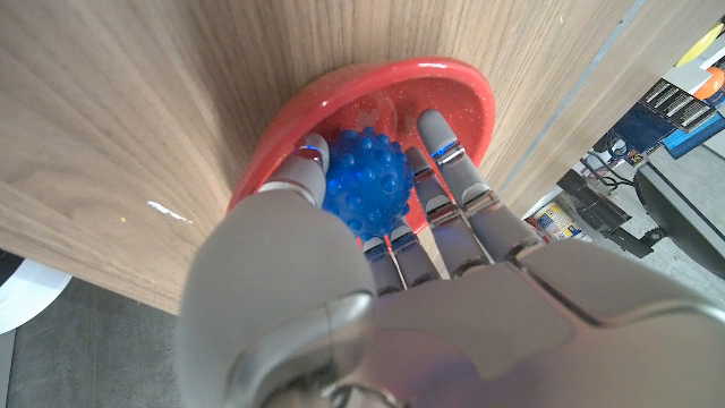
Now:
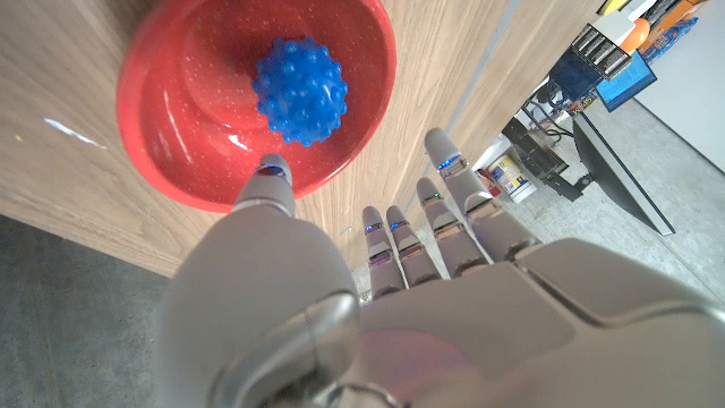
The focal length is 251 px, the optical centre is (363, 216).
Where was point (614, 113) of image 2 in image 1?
[679, 160]
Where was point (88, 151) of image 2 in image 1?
[177, 226]
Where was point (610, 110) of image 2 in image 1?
[675, 157]
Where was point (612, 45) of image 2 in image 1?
[688, 97]
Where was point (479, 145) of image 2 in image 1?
[532, 197]
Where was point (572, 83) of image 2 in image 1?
[636, 132]
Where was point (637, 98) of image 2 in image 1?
[706, 144]
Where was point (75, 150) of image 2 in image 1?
[166, 225]
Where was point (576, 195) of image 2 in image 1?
[644, 251]
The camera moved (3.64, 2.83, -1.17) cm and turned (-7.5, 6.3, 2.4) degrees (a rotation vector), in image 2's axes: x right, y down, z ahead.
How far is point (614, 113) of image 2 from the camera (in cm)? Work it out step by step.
Match in image 1: (679, 160)
Lens distortion: small, but non-square pixels can throw off triangulation
Estimated depth ≈ 160.3 cm
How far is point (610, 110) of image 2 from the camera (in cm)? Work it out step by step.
Match in image 1: (675, 157)
Lens distortion: small, but non-square pixels can throw off triangulation
Estimated depth ≈ 122.2 cm
